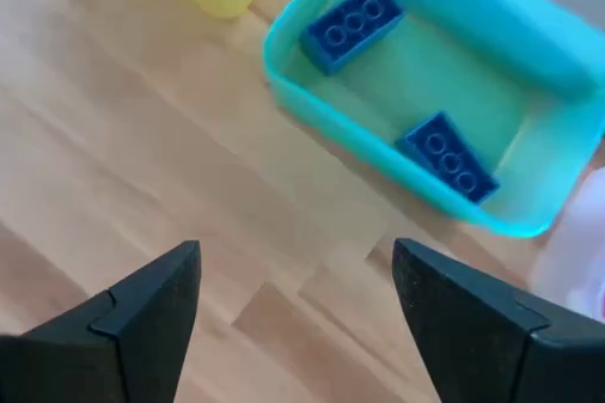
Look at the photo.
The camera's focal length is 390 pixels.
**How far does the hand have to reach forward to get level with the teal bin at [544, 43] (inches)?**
6.5 inches

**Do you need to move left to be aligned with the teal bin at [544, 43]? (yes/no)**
no

